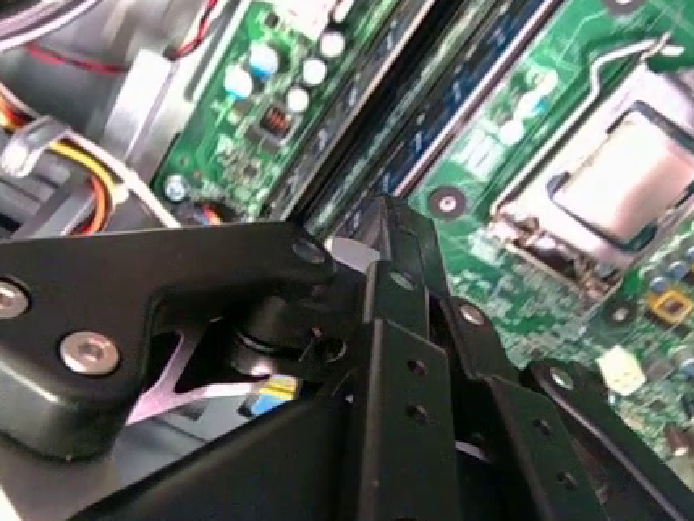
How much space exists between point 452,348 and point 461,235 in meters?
0.094

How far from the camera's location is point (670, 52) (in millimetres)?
170

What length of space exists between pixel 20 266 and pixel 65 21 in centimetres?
7.6

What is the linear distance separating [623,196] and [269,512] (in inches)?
6.26

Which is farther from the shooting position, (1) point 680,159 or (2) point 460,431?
(1) point 680,159

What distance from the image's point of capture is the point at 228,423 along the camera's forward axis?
0.276m

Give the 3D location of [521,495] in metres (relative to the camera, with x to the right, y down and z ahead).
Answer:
(0.023, 0.031, 0.083)

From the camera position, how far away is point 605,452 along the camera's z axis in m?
0.108

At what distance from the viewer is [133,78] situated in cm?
19.0

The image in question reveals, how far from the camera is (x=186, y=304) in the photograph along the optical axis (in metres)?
0.097

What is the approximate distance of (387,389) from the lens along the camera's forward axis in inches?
3.40

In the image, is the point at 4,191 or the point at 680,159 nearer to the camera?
the point at 680,159

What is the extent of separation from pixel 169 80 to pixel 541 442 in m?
0.152

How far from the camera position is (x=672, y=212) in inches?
7.59

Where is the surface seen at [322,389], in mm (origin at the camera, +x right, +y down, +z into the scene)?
(-4, 21, 103)

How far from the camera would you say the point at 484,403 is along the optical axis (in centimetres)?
10.1

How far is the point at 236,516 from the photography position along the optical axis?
6.6 centimetres

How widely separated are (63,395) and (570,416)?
0.277 feet

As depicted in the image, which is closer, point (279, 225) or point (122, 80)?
point (279, 225)

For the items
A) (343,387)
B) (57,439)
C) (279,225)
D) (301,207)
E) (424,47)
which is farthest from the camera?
(301,207)

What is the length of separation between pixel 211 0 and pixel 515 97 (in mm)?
91

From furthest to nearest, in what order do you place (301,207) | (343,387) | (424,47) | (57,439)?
(301,207)
(424,47)
(343,387)
(57,439)

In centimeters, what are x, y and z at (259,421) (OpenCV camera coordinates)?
(-1.1, 2.1, 8.2)
